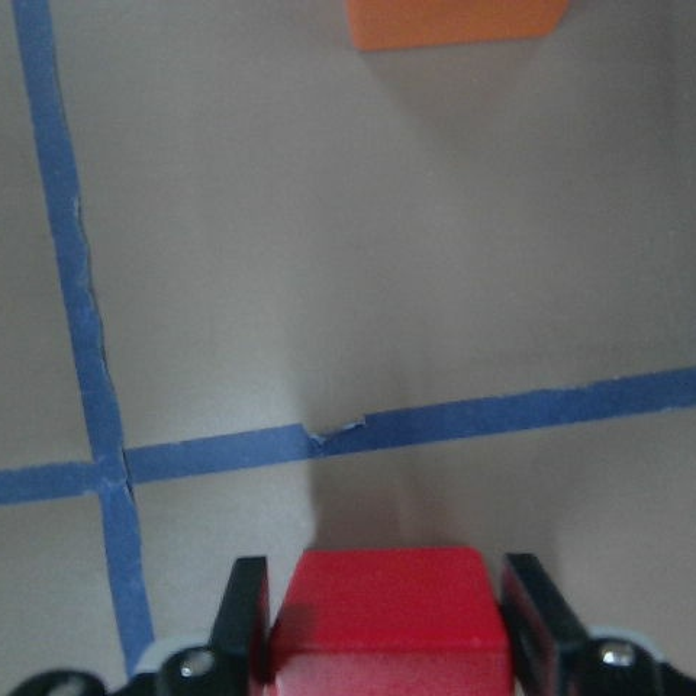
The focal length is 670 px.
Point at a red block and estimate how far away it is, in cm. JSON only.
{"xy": [396, 622], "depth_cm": 14.3}
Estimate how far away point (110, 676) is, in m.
0.190
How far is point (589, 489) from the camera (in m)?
0.174
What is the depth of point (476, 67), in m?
0.168
